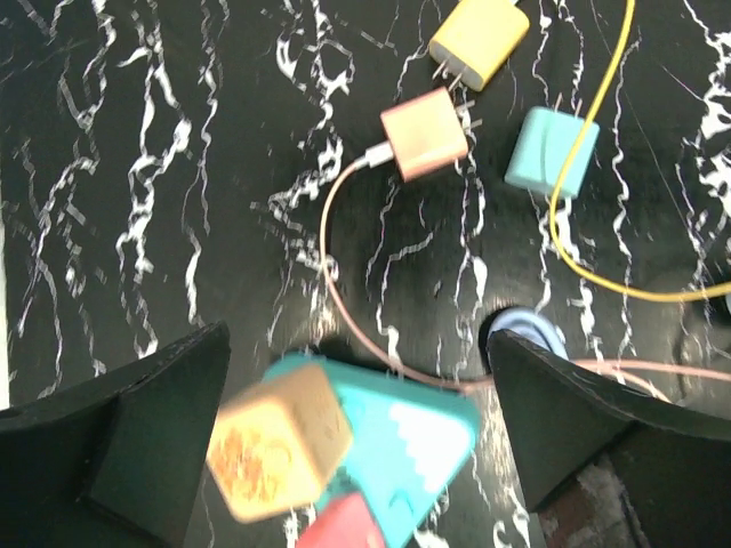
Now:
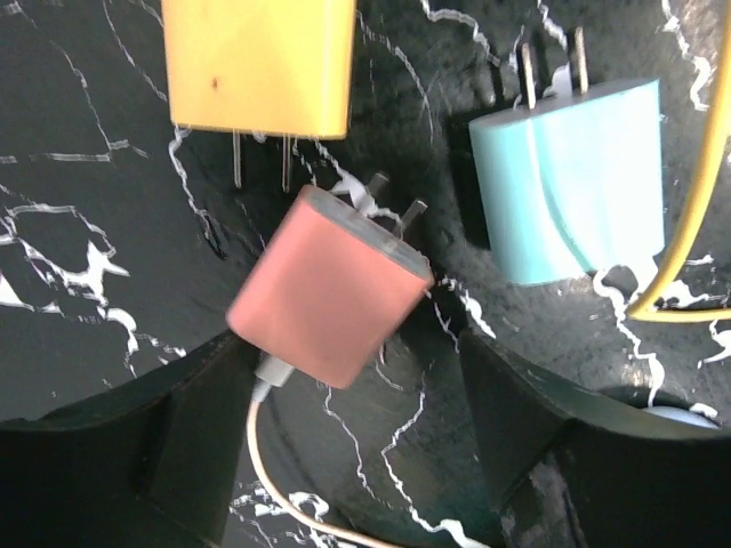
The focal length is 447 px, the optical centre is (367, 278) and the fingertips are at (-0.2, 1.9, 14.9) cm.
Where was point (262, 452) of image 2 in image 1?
[331, 211]
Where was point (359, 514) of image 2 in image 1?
[351, 295]
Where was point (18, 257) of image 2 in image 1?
[310, 58]
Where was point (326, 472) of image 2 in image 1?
[353, 253]
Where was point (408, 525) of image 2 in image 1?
[370, 320]
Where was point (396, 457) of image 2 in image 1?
[395, 267]
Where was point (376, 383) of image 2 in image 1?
[414, 210]
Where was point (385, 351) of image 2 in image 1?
[430, 197]
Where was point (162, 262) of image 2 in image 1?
[367, 97]
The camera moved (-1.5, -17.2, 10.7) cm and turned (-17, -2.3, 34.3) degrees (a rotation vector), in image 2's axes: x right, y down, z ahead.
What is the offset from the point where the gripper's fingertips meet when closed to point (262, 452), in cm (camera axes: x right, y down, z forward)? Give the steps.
Match in image 1: (331, 211)
Lens distortion: small
With the camera's turn undone = (331, 211) rotated by (17, 2.3, -34.3) degrees = (271, 104)
Shift in y = 104 - 452 = -348 px
Pixels from centre = 104 - 278 = -174 px
Depth = (focal length * move down - pixels from centre * move ahead) / shift = (447 * (-17.2) - (-174) * 10.7) / (-348) = (-7688.4 - (-1861.8)) / (-348) = -5826.6 / (-348) = 16.7 cm
Right of the camera = (x - centre x) * depth / focal length = (262 - 367) * 16.7 / 447 = -3.9 cm
Down from the camera = (y - centre y) * depth / focal length = (452 - 278) * 16.7 / 447 = 6.5 cm
From the fingertips = (right, down, depth) - fingertips = (-3.9, 6.5, 16.7) - (-0.2, 1.9, 14.9) = (-3.7, 4.6, 1.8) cm
Would closing now pinch that exact spot? no
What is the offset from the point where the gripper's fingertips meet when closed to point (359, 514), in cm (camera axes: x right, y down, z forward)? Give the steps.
Match in image 1: (351, 295)
Lens distortion: small
With the camera's turn undone = (351, 295) rotated by (17, 2.3, -34.3) degrees = (341, 169)
Shift in y = 169 - 514 = -345 px
Pixels from centre = 169 - 278 = -109 px
Depth = (focal length * move down - pixels from centre * move ahead) / shift = (447 * (-17.2) - (-109) * 10.7) / (-345) = (-7688.4 - (-1166.3)) / (-345) = -6522.1 / (-345) = 18.9 cm
Right of the camera = (x - centre x) * depth / focal length = (359 - 367) * 18.9 / 447 = -0.3 cm
Down from the camera = (y - centre y) * depth / focal length = (514 - 278) * 18.9 / 447 = 10.0 cm
From the fingertips = (right, down, depth) - fingertips = (-0.3, 10.0, 18.9) - (-0.2, 1.9, 14.9) = (-0.1, 8.1, 4.0) cm
Would closing now pinch that exact spot? no
